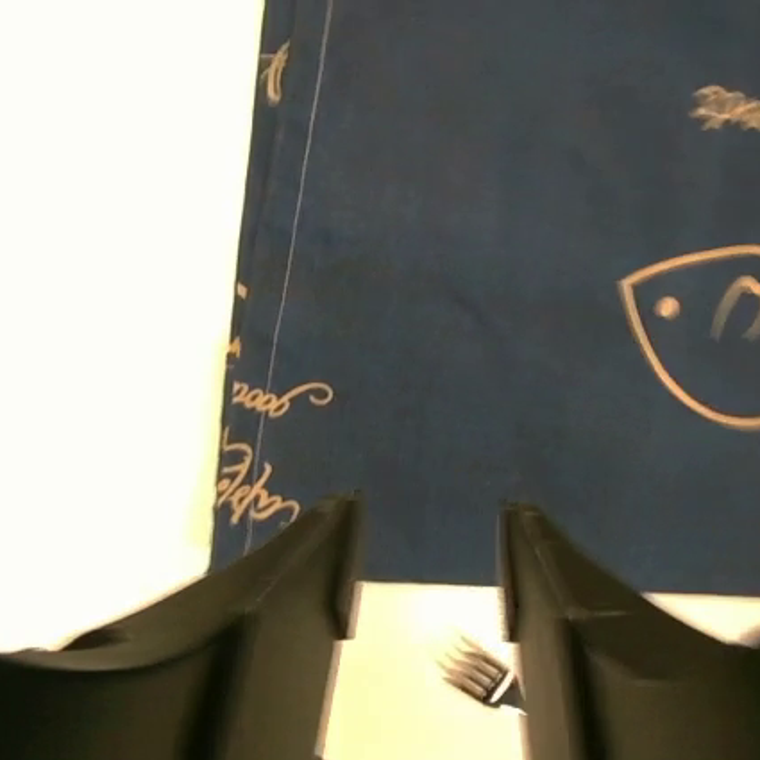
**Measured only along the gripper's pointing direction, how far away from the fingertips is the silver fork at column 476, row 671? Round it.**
About 7 cm.

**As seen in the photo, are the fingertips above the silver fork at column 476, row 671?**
Yes.

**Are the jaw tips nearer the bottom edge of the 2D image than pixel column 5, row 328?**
Yes.

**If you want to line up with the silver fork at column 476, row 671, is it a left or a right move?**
The answer is right.

